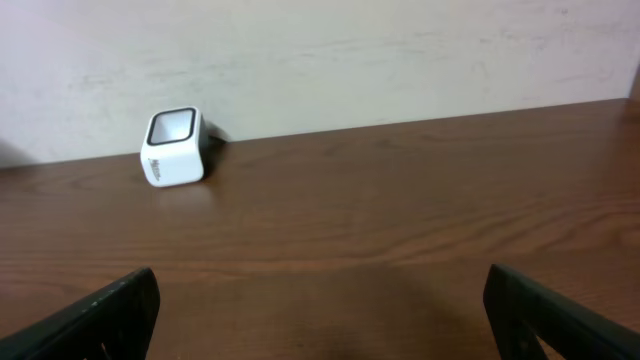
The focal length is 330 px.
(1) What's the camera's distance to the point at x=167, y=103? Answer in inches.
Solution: 22.6 inches
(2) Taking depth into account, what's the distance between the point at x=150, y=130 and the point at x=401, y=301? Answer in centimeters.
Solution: 43.5 centimeters
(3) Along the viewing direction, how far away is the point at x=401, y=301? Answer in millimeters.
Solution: 274 millimeters
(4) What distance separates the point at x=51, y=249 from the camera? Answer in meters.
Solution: 0.399 meters
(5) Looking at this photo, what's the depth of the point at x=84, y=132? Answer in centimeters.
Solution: 60.7 centimeters
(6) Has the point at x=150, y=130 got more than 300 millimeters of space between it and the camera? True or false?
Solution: True
